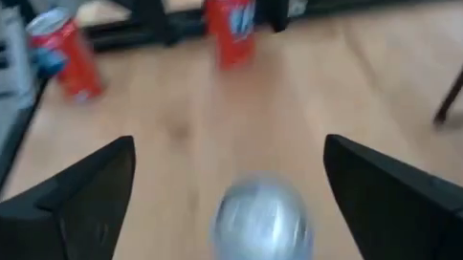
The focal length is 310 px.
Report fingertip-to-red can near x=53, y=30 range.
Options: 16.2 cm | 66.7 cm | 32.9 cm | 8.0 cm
32.9 cm
